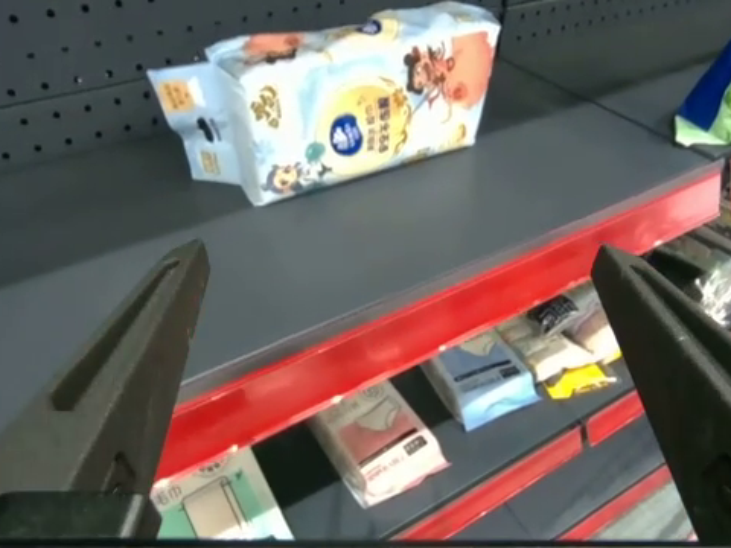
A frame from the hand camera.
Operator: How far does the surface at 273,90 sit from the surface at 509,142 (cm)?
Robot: roughly 22.6 centimetres
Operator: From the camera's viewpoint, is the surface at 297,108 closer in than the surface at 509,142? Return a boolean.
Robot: true
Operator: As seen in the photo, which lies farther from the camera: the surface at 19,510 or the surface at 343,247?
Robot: the surface at 343,247
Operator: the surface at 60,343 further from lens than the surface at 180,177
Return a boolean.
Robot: false
